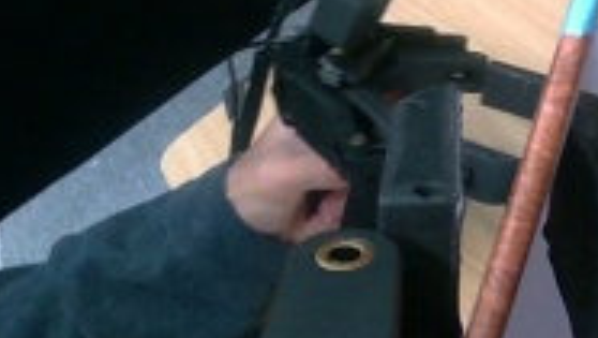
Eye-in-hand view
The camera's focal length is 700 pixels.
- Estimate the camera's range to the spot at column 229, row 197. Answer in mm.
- 373 millimeters
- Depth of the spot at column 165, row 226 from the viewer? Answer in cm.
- 38.8 centimeters
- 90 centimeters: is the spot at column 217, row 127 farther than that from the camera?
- no
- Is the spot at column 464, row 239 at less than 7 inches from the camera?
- no
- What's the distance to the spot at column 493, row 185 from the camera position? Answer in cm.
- 27.0 centimeters
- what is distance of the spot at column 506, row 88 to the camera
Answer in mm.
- 344 millimeters
